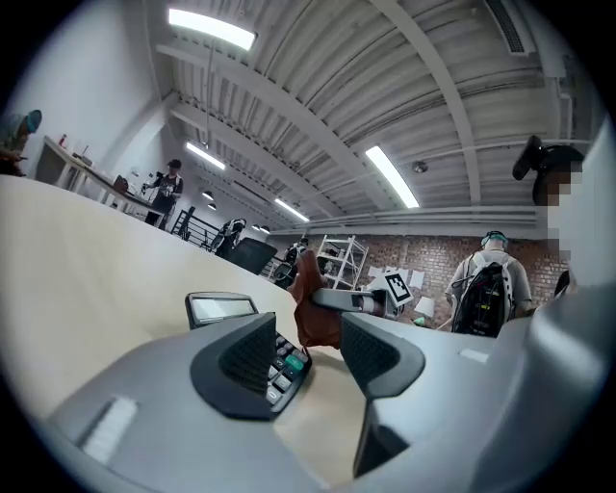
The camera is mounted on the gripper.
Depth of the cloth at x=313, y=309 from the viewer?
Roughly 0.19 metres from the viewpoint.
What's the camera's distance to the spot at pixel x=308, y=272?
Depth: 0.21 metres.
How far apart are the cloth at x=313, y=309 and the spot at pixel x=308, y=272 in real space, point to point?
It's about 0.05 metres.
